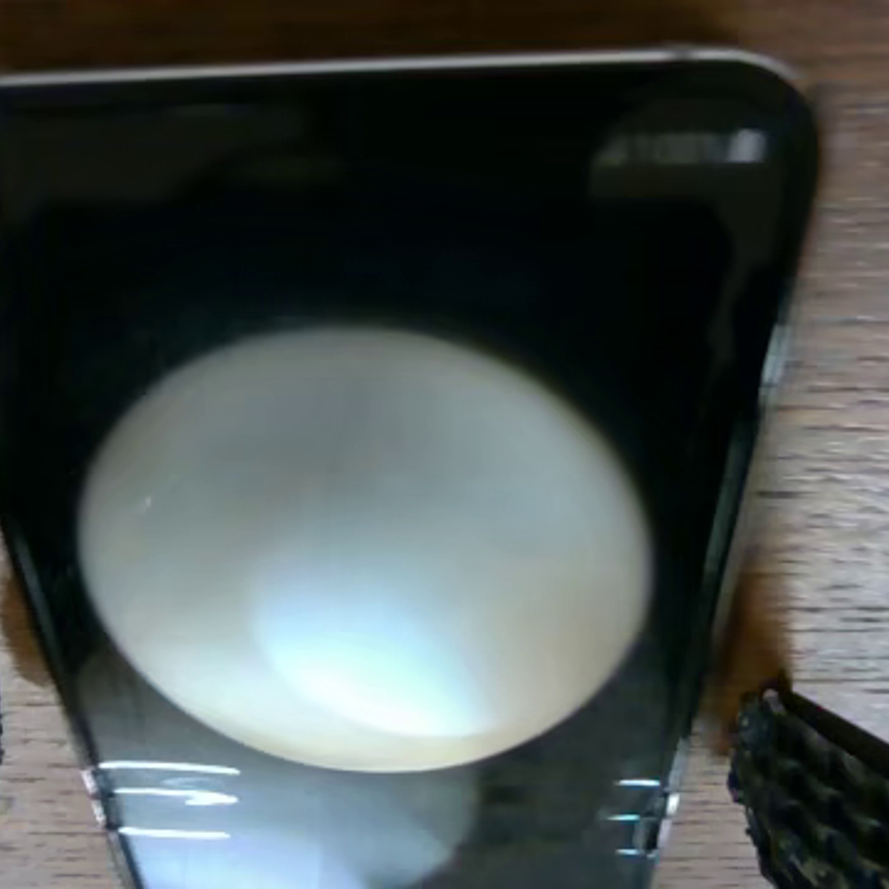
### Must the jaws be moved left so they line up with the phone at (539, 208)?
No

